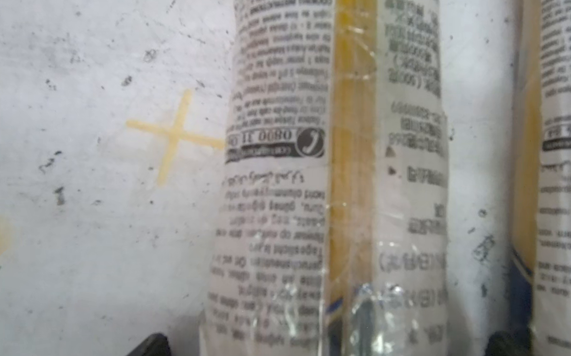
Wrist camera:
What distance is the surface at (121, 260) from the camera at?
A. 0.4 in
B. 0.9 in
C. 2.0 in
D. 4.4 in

D

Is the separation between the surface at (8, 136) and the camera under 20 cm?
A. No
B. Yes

B

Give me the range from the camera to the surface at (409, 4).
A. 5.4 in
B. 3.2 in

B

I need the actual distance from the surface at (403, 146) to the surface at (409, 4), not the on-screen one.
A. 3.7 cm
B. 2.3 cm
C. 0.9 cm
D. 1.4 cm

A

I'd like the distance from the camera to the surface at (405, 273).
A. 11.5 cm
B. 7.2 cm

B

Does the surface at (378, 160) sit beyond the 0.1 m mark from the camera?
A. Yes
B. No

B

